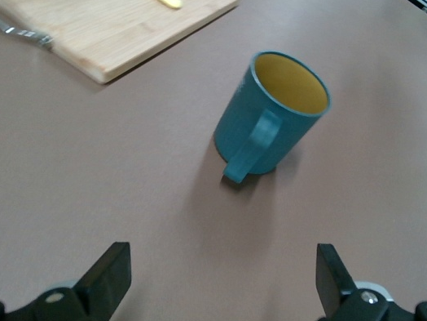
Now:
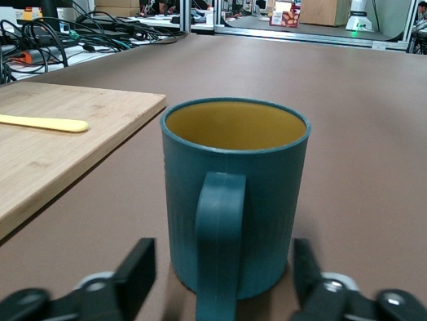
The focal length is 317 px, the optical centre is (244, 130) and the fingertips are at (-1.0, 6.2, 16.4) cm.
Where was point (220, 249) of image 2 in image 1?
[254, 149]
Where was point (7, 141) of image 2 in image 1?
out of view
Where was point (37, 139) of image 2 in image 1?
[143, 0]
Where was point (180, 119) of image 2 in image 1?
[262, 63]
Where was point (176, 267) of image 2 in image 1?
[218, 144]
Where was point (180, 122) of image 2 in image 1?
[261, 65]
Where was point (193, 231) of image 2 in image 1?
[245, 134]
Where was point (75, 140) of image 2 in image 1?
[170, 14]
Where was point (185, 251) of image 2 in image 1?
[228, 139]
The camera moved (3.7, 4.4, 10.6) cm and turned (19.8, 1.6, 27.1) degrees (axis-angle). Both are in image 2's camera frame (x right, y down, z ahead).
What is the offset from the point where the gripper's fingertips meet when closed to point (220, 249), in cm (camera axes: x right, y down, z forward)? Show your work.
Same point in image 1: (254, 149)
Lens distortion: small
Without the rotation = (254, 149) rotated by (-19.8, -1.6, -27.1) degrees = (281, 256)
Disparity in x = 281 - 220 = 61 px
Pixels from centre = 281 - 244 = 37 px
Depth = (focal length × move right - pixels from centre × move ahead) / disparity = (317 × 3.7 - 37 × 10.6) / 61 = (1172.9 - 392.2) / 61 = 780.7 / 61 = 12.8 cm
Right of the camera = (x - centre x) × depth / focal length = (220 - 244) × 12.8 / 317 = -1.0 cm
Down from the camera = (y - centre y) × depth / focal length = (249 - 130) × 12.8 / 317 = 4.8 cm
From the fingertips = (right, down, depth) - fingertips = (-1.0, 4.8, 12.8) - (-1.0, 6.2, 16.4) = (0.0, -1.4, -3.6) cm
Is that point where the fingertips would close? maybe
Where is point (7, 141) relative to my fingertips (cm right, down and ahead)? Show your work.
Same point in image 1: out of view, so can't triangulate
Depth by eye ≈ 29.8 cm
Right of the camera ≈ -22.6 cm
Down from the camera ≈ 1.0 cm
From the fingertips = (right, down, depth) - fingertips = (-22.6, 1.0, 29.8) - (-1.0, 6.2, 16.4) = (-21.6, -5.2, 13.4) cm
Is that point where the fingertips would close? no
